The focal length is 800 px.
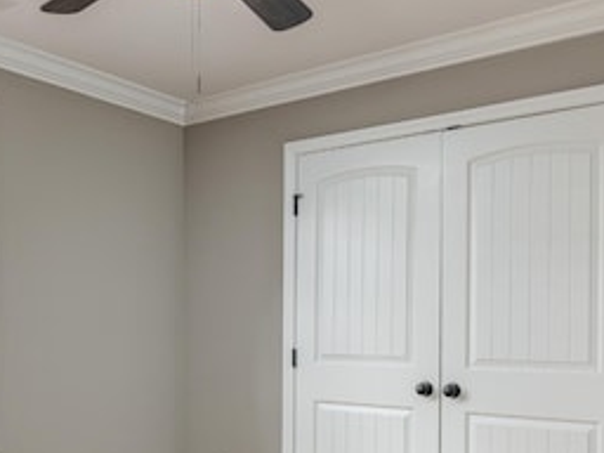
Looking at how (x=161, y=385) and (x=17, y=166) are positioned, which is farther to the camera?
(x=161, y=385)

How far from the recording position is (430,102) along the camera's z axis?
3808 mm

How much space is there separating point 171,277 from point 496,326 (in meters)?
1.83

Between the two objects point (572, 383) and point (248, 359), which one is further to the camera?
point (248, 359)

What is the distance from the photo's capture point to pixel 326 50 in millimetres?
3803

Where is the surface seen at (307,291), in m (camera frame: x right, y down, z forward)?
(0.02, 0.33, 4.04)

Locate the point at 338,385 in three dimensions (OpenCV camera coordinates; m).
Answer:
(0.17, 0.78, 3.89)

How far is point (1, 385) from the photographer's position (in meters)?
3.46

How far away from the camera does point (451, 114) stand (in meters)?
3.72

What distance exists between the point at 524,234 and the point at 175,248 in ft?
6.30

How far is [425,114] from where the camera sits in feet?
12.5

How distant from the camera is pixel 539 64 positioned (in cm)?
355

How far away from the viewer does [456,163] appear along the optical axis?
12.0 ft

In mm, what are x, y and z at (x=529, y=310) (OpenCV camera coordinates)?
(926, 358, 3406)

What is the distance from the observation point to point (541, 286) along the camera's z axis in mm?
3388

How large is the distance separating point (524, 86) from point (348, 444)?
70.5 inches

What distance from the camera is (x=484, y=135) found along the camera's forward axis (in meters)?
3.62

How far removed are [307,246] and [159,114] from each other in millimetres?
1147

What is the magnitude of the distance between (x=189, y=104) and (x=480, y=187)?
5.78ft

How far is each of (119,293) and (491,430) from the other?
1.95 meters
